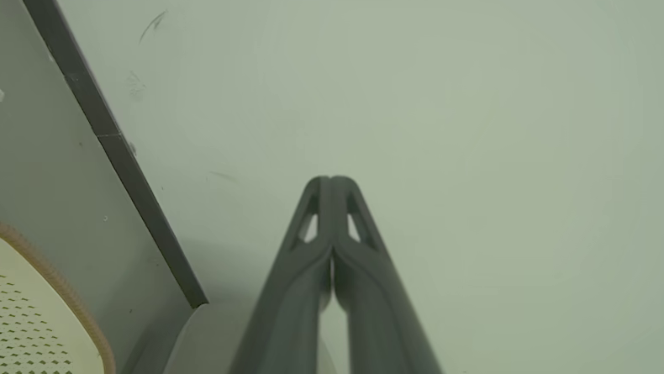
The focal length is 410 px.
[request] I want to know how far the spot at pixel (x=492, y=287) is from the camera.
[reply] About 77 cm.
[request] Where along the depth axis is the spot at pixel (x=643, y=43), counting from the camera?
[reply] About 46 cm.
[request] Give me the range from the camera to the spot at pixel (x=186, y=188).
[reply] About 71 cm.
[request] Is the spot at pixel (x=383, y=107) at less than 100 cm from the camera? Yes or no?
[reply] Yes.
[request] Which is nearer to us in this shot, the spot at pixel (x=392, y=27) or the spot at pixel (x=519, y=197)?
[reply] The spot at pixel (x=392, y=27).
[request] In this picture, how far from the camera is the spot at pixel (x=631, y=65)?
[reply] About 48 cm.
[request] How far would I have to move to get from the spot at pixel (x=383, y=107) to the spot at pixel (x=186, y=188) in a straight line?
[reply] About 37 cm.
